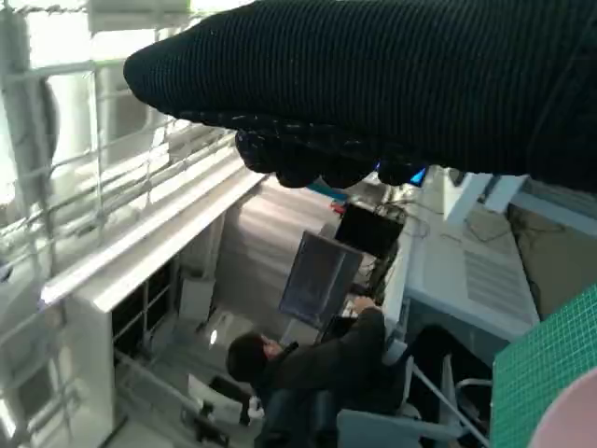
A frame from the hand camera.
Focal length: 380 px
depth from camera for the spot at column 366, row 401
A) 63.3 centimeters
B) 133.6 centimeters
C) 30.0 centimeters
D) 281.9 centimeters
B
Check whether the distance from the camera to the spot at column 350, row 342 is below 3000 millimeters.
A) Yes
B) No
A
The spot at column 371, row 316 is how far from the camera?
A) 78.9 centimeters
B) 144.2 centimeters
B
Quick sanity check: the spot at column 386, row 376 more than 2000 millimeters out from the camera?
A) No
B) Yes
A
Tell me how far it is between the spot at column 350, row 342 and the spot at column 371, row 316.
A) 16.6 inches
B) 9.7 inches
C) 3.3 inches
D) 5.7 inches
D
